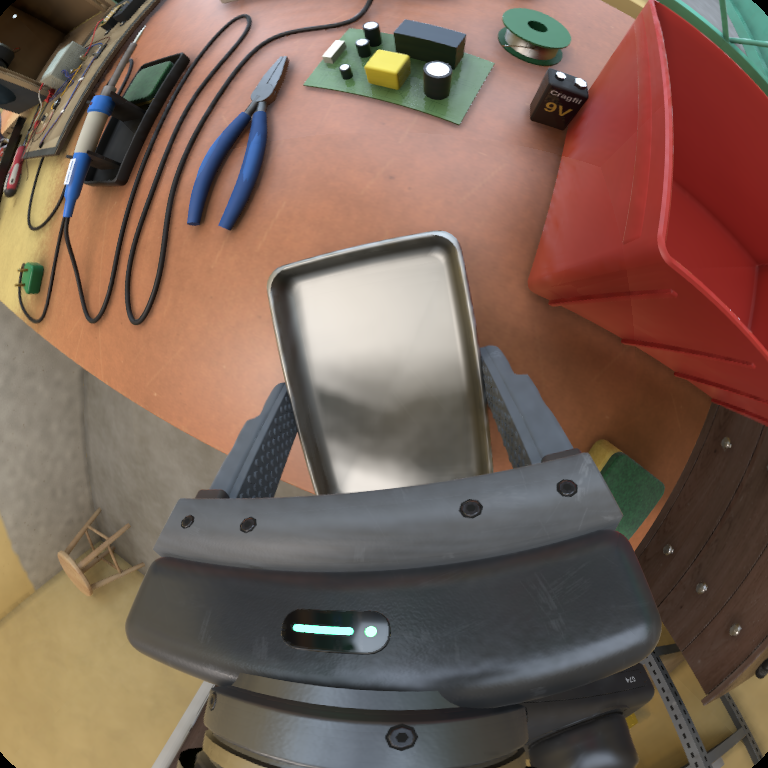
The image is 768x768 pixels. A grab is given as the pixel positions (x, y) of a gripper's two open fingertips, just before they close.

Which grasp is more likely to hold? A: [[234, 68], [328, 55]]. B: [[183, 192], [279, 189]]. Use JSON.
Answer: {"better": "B", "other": "slips"}

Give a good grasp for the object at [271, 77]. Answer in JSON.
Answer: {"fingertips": [[206, 144], [289, 154]]}

